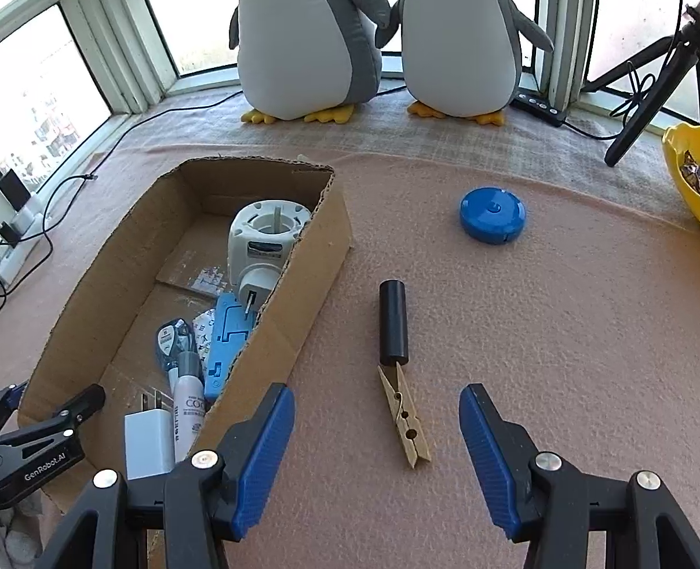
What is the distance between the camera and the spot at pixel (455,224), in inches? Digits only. 10.1
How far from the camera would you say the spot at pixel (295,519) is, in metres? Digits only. 0.163
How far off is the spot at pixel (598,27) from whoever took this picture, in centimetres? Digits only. 25.3
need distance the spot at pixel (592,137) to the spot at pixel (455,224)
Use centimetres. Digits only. 21.6
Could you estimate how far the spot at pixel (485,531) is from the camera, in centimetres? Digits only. 14.2
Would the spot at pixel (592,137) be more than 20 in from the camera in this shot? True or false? False.
